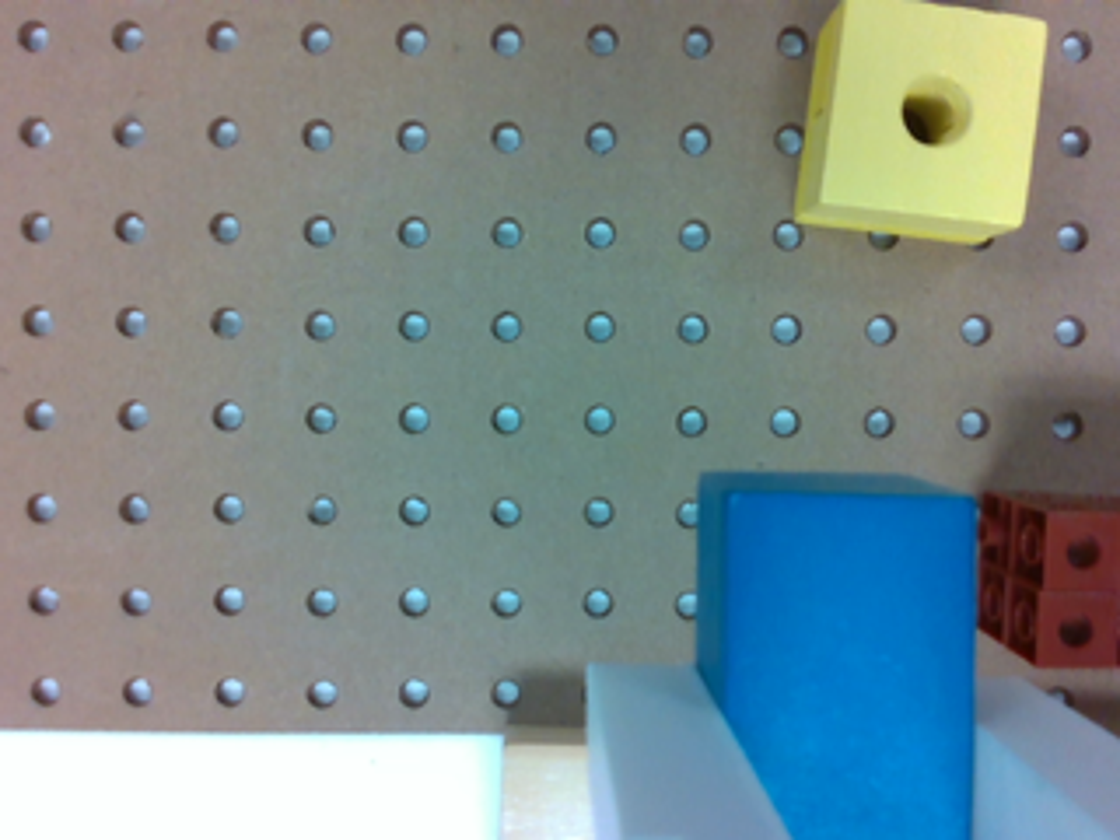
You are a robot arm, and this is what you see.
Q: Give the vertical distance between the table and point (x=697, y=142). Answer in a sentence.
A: It's 0.0 in up.
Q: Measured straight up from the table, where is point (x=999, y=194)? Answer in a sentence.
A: It's 1.2 in up.
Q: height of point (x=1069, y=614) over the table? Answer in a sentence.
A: It's 1.3 in up.
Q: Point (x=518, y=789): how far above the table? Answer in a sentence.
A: Its height is 0.7 in.
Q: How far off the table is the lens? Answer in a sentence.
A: It's 11.5 in up.
